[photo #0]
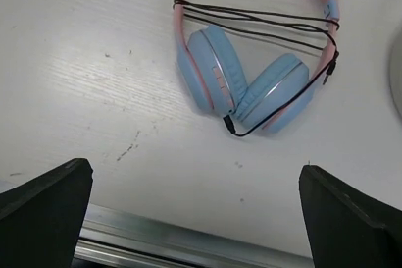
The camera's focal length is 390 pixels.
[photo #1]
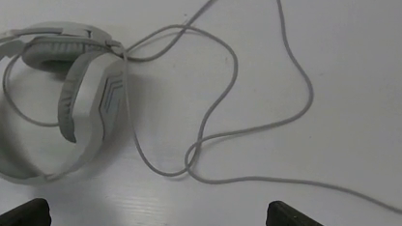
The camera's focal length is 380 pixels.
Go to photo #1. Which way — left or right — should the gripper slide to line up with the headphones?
left
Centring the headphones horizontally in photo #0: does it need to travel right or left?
left
